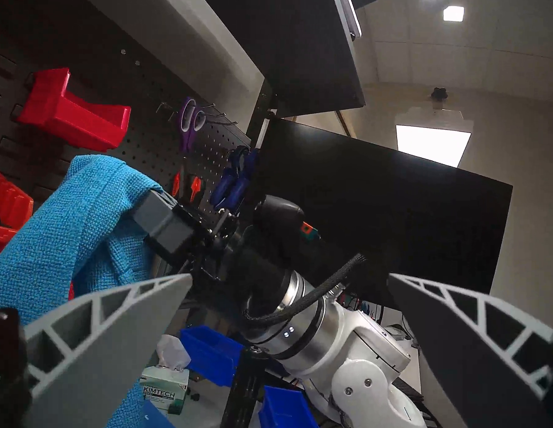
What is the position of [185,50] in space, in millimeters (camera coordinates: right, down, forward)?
(-245, -433, 749)

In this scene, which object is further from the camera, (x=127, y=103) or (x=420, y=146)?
(x=420, y=146)

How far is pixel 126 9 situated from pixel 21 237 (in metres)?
0.637

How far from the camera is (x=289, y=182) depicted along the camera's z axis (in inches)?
27.92

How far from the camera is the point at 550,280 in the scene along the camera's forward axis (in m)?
1.816

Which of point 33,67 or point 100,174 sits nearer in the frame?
point 100,174

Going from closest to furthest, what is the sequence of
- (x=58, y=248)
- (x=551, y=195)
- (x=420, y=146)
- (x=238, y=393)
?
1. (x=58, y=248)
2. (x=238, y=393)
3. (x=420, y=146)
4. (x=551, y=195)

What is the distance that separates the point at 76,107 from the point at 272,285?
32.1cm

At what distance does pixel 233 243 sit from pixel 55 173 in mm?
398

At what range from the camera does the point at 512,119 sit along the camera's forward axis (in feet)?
6.910

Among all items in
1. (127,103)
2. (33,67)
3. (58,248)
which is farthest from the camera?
(127,103)

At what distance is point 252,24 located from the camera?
0.649 metres

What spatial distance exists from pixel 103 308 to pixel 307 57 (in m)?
0.764

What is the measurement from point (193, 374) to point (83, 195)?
0.813 meters

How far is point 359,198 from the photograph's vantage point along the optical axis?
27.01 inches

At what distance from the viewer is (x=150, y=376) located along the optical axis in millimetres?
659

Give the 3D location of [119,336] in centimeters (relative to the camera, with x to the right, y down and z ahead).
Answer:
(-4.0, 3.1, 7.3)

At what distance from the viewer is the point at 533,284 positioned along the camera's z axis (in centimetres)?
186.1

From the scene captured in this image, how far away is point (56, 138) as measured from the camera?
439 mm

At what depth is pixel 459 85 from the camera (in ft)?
7.524

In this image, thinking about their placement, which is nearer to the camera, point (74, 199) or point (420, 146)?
point (74, 199)

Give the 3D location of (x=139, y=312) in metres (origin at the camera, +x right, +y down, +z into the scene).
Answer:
(-0.038, 0.027, 0.082)

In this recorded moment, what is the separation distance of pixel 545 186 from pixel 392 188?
215.8cm
